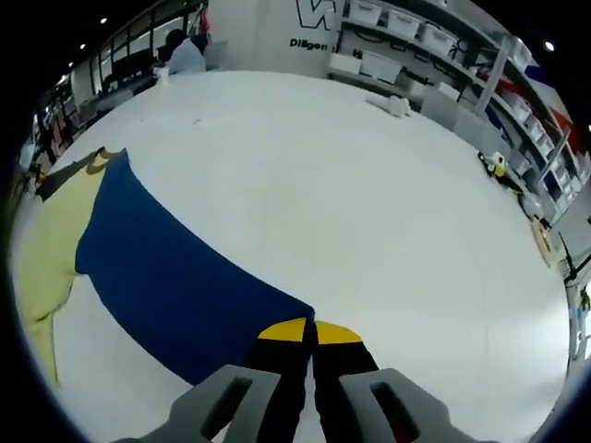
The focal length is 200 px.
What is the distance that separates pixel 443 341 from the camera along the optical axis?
0.13 meters

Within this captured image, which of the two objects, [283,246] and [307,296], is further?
[283,246]

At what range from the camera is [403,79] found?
1.46 meters

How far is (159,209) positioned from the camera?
0.16 meters

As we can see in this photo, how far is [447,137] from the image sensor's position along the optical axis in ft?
1.66

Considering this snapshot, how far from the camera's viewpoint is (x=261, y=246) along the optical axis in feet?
0.52

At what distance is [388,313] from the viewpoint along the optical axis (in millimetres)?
142

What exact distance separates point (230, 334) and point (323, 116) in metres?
0.39

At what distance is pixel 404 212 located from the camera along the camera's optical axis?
0.703 feet

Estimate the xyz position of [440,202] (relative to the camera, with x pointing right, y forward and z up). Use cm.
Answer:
(20.3, 24.5, 4.4)

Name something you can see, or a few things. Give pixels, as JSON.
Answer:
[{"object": "yellow panel", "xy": [51, 240]}]

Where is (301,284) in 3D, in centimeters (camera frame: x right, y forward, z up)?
(-0.4, 14.7, -4.1)

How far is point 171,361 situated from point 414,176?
1.200 feet

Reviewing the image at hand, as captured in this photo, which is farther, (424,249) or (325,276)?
(424,249)

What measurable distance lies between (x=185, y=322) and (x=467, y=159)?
747 millimetres

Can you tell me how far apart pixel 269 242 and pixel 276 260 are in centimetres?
1.8

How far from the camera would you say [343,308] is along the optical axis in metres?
0.14

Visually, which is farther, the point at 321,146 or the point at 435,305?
the point at 321,146
